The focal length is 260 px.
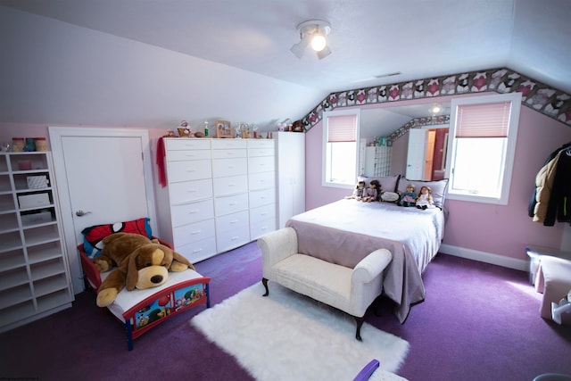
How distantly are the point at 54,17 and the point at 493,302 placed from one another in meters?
4.62

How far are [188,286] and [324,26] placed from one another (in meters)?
2.55

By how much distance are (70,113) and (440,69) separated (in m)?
4.28

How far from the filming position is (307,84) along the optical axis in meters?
4.07

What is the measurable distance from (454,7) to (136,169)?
3618mm

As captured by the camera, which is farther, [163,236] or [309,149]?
[309,149]

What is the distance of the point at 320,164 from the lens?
5.10m

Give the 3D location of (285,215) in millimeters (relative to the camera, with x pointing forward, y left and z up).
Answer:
(4977, -9, -478)

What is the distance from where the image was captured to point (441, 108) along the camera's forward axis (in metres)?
3.70

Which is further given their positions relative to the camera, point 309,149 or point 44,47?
point 309,149

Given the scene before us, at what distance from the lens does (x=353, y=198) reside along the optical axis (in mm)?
4141

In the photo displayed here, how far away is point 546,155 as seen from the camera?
122 inches

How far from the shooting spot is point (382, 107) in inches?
167

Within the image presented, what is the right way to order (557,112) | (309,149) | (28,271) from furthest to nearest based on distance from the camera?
(309,149) → (557,112) → (28,271)

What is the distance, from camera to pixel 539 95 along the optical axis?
3047 millimetres

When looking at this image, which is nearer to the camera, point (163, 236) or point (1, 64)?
point (1, 64)

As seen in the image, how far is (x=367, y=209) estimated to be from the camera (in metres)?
3.54

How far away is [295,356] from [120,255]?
2.04 metres

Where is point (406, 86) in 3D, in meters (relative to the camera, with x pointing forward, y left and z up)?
(3.94, -1.83, 1.58)

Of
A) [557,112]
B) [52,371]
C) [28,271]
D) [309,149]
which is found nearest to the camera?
[52,371]

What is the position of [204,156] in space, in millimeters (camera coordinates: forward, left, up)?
(3590, 1116, 468)

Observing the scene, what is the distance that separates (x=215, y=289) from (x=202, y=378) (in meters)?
1.16

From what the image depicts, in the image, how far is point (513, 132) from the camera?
10.6ft
